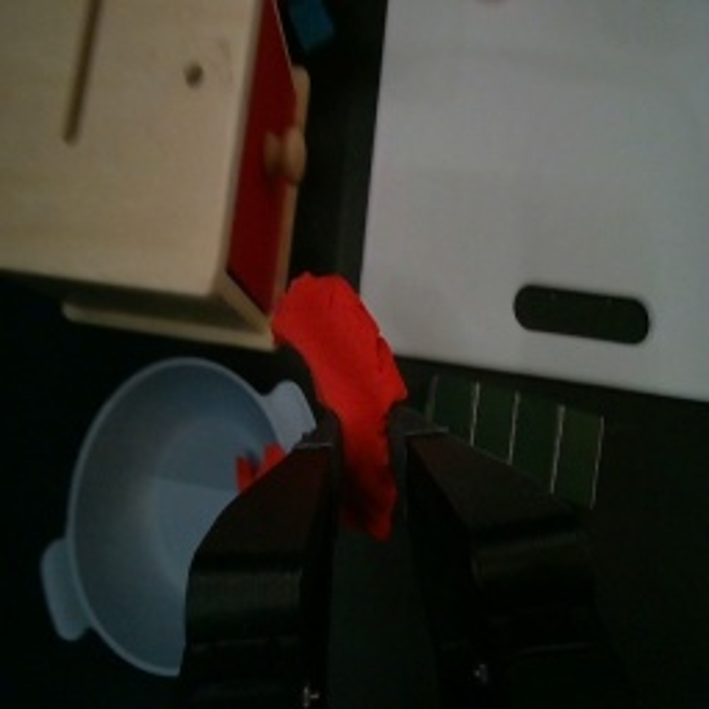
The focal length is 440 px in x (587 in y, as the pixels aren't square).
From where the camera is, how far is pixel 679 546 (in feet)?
0.752

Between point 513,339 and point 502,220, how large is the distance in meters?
0.053

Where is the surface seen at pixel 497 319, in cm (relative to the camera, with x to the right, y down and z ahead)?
(8.0, -1.6, 24.6)

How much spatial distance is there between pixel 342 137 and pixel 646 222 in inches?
7.14

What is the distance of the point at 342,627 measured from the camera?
244mm

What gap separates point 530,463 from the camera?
222mm

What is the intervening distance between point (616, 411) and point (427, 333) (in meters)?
0.108

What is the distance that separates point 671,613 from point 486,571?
0.746 feet

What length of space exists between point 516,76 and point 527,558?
0.248m

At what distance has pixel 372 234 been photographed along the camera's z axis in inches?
10.12

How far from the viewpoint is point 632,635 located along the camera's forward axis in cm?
22.9

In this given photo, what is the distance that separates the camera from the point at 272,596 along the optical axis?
0.228ft

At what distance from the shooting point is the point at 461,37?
0.857 ft

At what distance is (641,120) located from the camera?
0.249 meters

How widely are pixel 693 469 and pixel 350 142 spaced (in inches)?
9.36

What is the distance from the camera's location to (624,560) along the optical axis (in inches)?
9.10

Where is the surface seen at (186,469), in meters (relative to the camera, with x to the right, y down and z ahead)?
(-0.099, 0.049, 0.253)

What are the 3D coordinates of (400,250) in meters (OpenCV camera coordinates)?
(0.026, -0.047, 0.255)
